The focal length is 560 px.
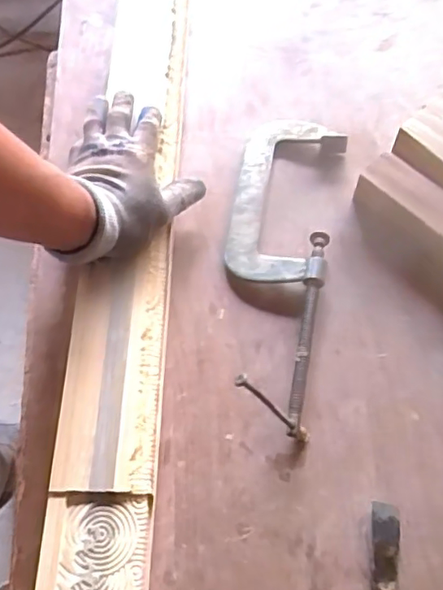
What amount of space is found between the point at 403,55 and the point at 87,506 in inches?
24.03

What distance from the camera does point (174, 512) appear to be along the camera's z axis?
468 millimetres

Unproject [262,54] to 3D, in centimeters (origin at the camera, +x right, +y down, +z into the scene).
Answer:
(5.2, -30.7, 72.6)

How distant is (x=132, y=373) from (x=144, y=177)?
17.7 centimetres

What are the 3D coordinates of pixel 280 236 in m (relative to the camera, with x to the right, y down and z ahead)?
(0.061, -0.061, 0.584)

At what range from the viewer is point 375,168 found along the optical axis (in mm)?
571

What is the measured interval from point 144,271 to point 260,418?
0.564ft

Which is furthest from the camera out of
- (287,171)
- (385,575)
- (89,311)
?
(287,171)

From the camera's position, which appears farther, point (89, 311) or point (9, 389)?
point (9, 389)

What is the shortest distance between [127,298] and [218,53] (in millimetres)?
395

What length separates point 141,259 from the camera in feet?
1.719

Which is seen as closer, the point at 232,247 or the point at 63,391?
the point at 63,391

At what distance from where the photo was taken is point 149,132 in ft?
1.835

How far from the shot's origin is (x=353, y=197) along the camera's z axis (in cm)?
59.5

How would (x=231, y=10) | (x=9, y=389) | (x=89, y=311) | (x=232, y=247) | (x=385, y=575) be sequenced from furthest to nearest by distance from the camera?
1. (x=9, y=389)
2. (x=231, y=10)
3. (x=232, y=247)
4. (x=89, y=311)
5. (x=385, y=575)

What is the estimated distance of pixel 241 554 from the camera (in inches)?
17.97

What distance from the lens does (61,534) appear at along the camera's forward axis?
0.432 metres

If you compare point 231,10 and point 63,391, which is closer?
point 63,391

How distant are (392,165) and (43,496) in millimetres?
447

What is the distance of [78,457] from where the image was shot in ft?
1.490

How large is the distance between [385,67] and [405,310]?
1.055 feet

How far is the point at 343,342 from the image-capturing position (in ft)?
1.755

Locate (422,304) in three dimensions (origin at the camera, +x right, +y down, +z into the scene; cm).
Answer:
(19.9, 0.9, 55.2)
